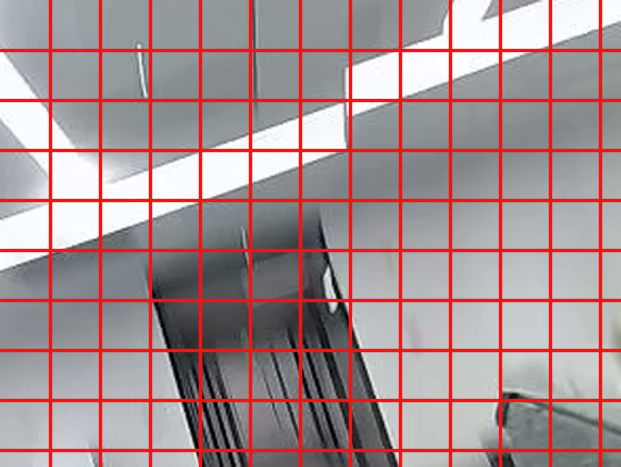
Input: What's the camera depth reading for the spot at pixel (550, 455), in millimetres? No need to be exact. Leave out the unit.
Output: 83
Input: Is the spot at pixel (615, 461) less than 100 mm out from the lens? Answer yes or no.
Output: yes
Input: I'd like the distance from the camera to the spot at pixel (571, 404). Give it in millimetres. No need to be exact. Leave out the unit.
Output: 82
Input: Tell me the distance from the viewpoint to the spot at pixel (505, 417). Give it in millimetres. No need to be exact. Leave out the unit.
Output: 97
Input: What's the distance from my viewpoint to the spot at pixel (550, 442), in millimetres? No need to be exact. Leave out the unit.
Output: 83
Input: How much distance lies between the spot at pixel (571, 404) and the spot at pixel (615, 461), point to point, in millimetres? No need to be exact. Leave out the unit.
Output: 11
